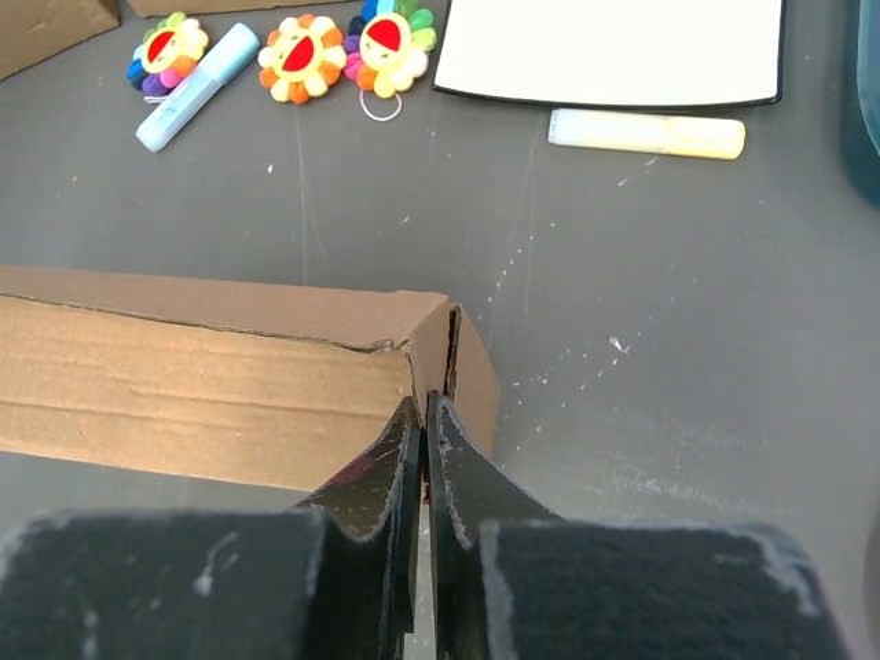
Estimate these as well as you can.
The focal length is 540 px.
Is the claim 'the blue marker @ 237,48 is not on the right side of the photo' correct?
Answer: yes
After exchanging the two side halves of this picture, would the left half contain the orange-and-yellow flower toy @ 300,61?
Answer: no
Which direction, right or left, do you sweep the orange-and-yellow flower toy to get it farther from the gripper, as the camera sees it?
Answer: left
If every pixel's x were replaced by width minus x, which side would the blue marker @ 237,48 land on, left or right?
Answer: right
